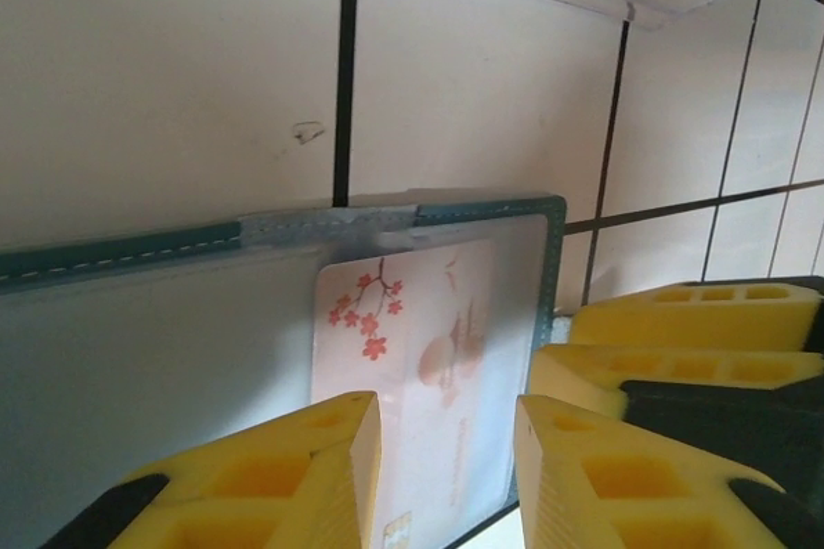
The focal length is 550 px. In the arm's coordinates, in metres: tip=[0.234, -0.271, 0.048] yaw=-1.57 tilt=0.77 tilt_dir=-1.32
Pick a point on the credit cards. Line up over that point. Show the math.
Credit cards: at (415, 349)
Going straight down, the gripper lands at: (328, 339)
Gap right in the image ≈ 0.024 m
Gap up in the image ≈ -0.012 m
Image right, in the arm's axes = (cos(yaw), sin(yaw)) = (cos(-1.57), sin(-1.57)) = (0.001, -1.000)
Image up, in the arm's axes = (-sin(yaw), cos(yaw)) = (1.000, 0.001)
Move = gap right × image right + gap up × image up = 0.024 × (0.001, -1.000) + (-0.012) × (1.000, 0.001) = (-0.012, -0.024) m
Goal = tip + move = (0.234, -0.271) + (-0.012, -0.024) = (0.222, -0.295) m
Length of the move = √((-0.012)² + (-0.024)²) = 0.027 m
Lined up before the move (within 0.02 m)? 0.027 ≥ 0.02, so no
